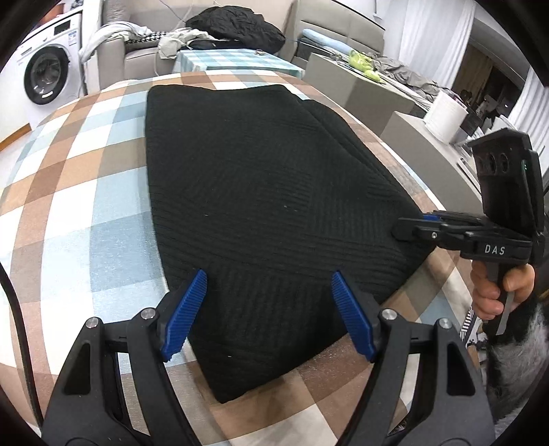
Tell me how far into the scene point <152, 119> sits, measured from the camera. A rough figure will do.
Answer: 9 in
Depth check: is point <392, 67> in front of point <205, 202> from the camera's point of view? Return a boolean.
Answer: false
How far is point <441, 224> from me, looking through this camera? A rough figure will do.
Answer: 5 in
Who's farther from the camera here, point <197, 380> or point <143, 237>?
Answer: point <143, 237>
